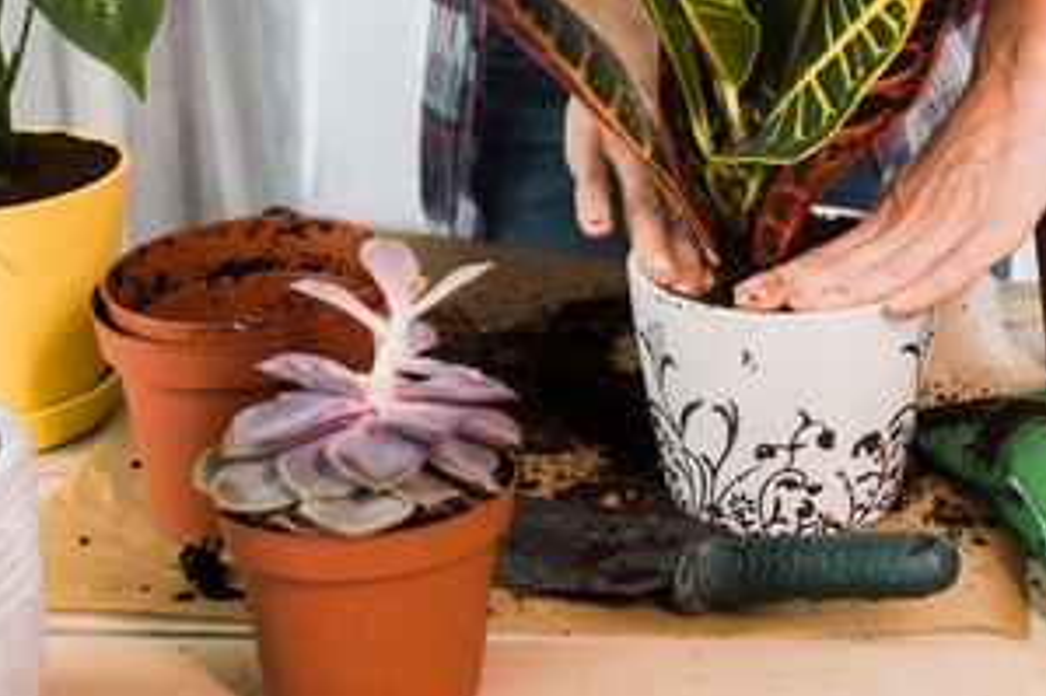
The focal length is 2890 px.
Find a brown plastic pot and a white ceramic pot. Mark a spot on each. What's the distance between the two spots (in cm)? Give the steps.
Brown plastic pot: pixel (204, 400), depth: about 128.0 cm
White ceramic pot: pixel (778, 410), depth: about 127.5 cm
Gap across the image: about 25.4 cm
Depth gap = 128.0 - 127.5 = 0.5 cm
Straight-line distance = sqrt(gap across the image^2 + depth gap^2) = sqrt(25.4^2 + 0.5^2) = 25.4 cm
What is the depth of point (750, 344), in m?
1.27
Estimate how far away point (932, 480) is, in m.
1.37
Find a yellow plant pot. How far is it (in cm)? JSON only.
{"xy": [8, 306], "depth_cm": 136.2}
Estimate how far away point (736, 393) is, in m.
1.27
